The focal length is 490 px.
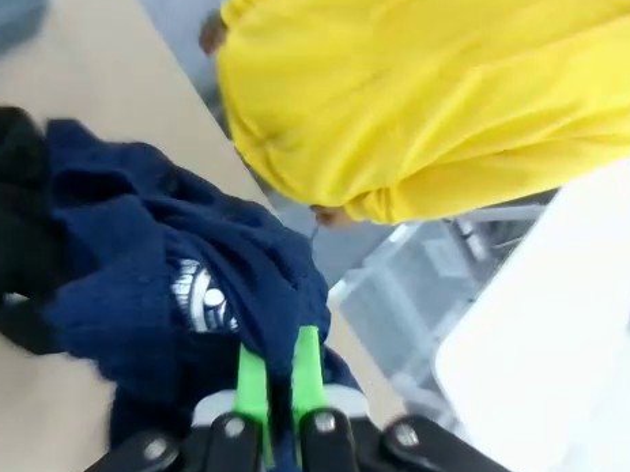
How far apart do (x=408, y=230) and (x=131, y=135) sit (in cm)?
144.0

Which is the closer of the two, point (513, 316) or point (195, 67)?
point (513, 316)

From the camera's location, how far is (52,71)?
0.591 m

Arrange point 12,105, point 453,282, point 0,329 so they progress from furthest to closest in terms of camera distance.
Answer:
point 453,282 → point 12,105 → point 0,329

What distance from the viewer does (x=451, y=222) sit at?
6.968 feet

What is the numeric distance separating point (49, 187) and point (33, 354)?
216mm

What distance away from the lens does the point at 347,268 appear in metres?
1.904

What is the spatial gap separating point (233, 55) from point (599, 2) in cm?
57.0

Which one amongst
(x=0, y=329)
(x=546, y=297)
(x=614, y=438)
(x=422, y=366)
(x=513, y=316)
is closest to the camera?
(x=0, y=329)

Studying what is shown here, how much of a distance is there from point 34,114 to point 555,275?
120.5cm

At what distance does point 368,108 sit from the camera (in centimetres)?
67.7

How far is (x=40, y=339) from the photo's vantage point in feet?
1.693

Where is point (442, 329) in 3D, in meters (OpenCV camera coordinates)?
(0.558, 0.408, 2.089)

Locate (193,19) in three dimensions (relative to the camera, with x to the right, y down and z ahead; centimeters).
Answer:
(-42.8, -77.1, 161.6)

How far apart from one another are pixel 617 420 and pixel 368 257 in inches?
47.80

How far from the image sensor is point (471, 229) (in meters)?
2.237

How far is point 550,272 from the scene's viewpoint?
1.177 metres

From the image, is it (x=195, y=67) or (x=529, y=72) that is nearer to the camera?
(x=529, y=72)

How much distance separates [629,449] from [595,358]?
0.533 m

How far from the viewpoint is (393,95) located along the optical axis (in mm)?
643

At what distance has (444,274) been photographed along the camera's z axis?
2113 millimetres

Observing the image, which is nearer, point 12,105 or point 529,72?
point 529,72

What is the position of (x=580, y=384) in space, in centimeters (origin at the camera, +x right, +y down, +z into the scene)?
(77.3, 42.9, 125.6)
